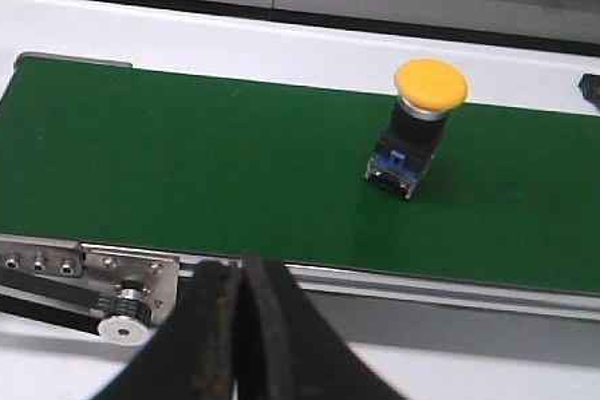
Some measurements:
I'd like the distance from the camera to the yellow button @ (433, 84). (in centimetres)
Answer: Estimated at 33.9 centimetres.
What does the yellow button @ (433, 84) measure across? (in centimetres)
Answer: About 3.6 centimetres, judging by the image.
